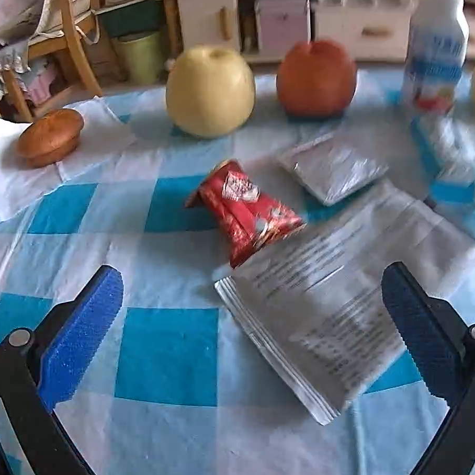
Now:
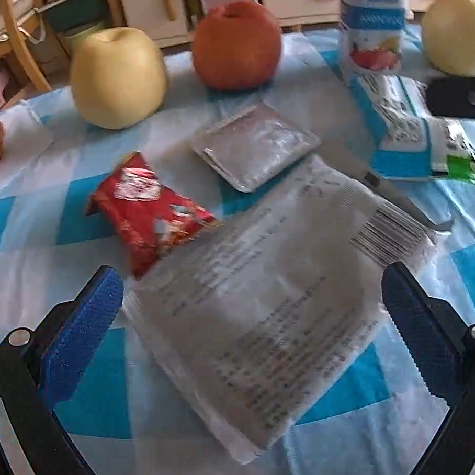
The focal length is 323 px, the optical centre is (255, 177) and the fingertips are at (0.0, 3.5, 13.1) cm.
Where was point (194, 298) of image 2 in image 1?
[287, 284]
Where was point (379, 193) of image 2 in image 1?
[437, 213]
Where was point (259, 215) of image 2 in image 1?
[342, 222]
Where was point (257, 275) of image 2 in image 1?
[341, 269]
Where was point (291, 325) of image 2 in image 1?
[367, 309]
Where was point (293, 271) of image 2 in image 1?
[369, 268]
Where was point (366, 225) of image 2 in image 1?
[425, 238]
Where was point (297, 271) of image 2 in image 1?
[372, 268]
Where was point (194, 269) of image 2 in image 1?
[287, 261]
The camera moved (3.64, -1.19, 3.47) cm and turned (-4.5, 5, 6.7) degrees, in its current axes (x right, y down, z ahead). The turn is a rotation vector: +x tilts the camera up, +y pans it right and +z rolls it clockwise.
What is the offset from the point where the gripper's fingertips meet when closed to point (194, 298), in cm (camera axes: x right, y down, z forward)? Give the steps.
Match in image 1: (287, 284)
Lens distortion: too large to triangulate
Estimated depth ≈ 13.9 cm
Right of the camera ≈ -2.8 cm
Down from the camera ≈ 5.6 cm
From the fingertips = (right, down, depth) − fingertips = (-2.8, 5.6, 13.9) − (0.0, 3.5, 13.1) = (-2.8, 2.1, 0.8) cm
Between the fingers? no
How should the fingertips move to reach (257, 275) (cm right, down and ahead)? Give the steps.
Match in image 1: (341, 269)
Lens distortion: too large to triangulate
Estimated depth ≈ 14.0 cm
Right of the camera ≈ 0.1 cm
Down from the camera ≈ 4.4 cm
From the fingertips = (right, down, depth) − fingertips = (0.1, 4.4, 14.0) − (0.0, 3.5, 13.1) = (0.1, 0.9, 0.9) cm
Between the fingers? maybe
